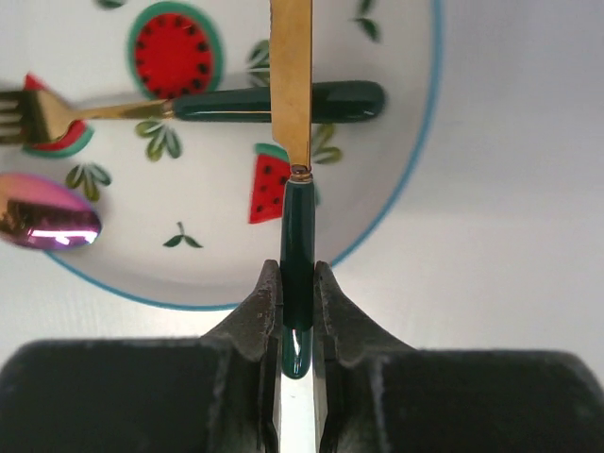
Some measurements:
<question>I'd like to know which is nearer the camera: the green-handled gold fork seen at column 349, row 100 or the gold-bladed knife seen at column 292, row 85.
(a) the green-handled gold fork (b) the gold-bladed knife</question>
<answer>b</answer>
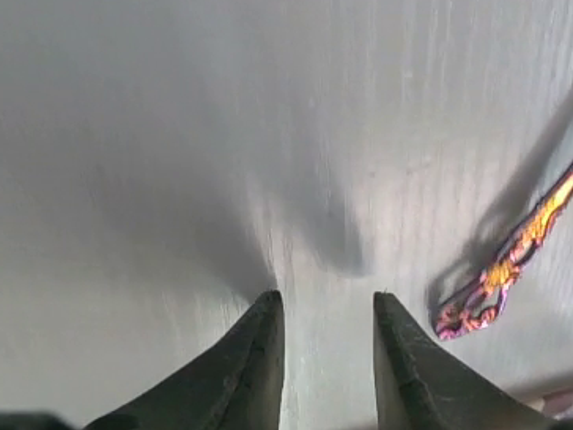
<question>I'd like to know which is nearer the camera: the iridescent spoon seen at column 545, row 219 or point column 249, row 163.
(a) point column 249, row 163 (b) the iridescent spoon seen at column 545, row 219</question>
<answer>a</answer>
